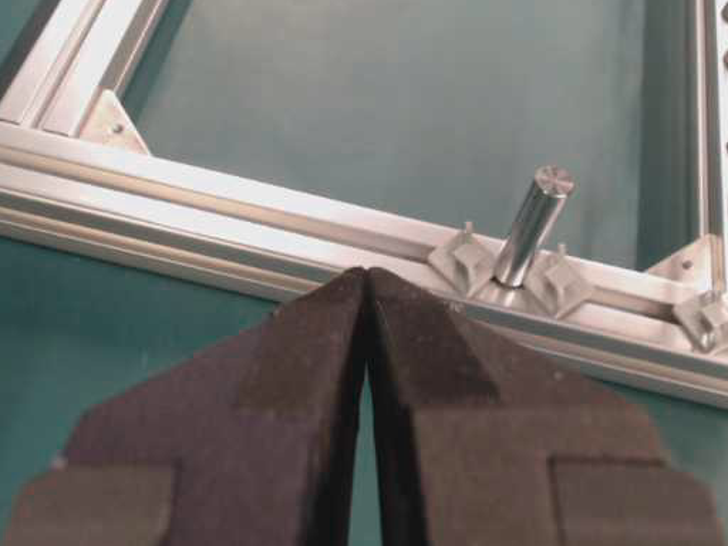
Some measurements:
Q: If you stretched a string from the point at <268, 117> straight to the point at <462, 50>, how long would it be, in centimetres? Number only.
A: 10.3
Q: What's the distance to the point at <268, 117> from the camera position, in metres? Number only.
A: 0.381
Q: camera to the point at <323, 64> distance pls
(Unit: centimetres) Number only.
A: 40.4
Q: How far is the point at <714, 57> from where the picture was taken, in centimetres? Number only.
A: 40.7
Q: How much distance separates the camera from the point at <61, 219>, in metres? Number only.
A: 0.322
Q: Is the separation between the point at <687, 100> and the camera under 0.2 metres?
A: no
